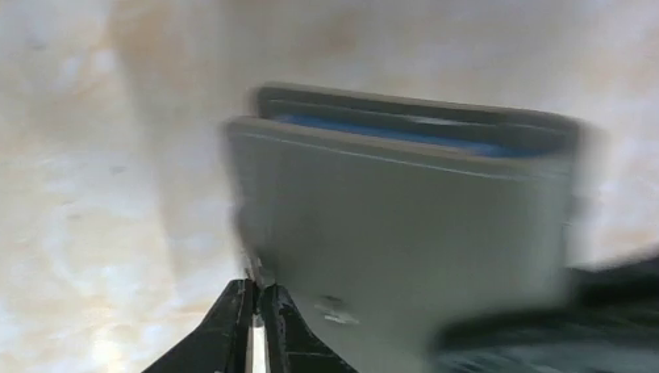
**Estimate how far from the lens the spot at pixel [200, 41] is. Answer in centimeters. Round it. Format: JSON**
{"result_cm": 17}

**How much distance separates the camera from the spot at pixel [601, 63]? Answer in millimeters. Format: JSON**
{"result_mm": 252}

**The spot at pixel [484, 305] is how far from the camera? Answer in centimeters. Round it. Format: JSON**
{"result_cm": 12}

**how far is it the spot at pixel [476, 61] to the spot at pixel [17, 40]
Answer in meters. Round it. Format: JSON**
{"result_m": 0.16}

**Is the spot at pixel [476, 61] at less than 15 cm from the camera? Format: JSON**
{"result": false}

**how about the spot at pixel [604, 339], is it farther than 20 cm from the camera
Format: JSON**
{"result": false}

